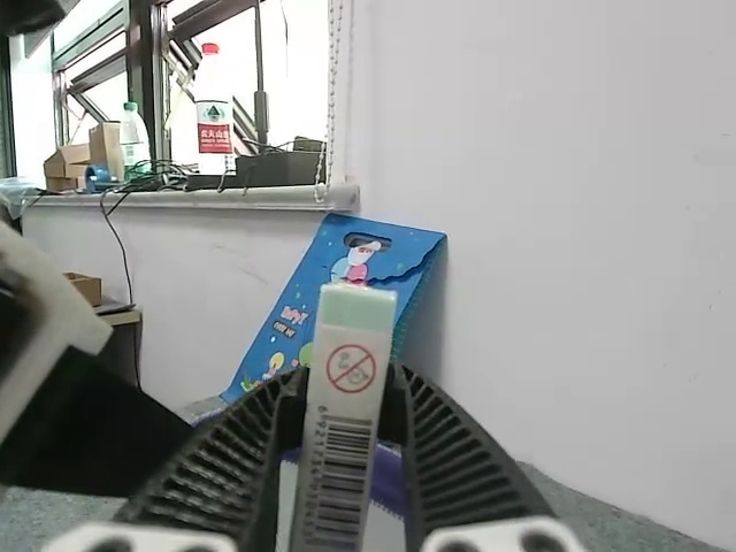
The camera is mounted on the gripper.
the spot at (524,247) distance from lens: 48 centimetres
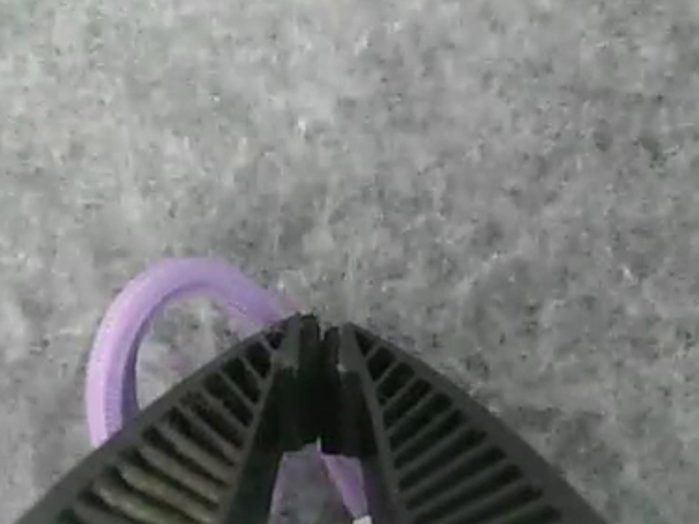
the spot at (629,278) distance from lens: 14 centimetres
